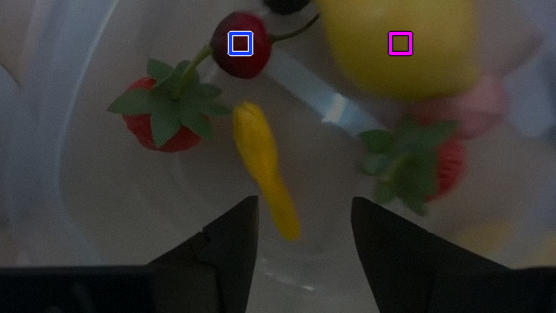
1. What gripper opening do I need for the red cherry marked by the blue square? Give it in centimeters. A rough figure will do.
2
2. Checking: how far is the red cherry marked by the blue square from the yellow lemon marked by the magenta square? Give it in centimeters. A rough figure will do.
5
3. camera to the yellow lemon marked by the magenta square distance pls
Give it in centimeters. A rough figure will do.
9
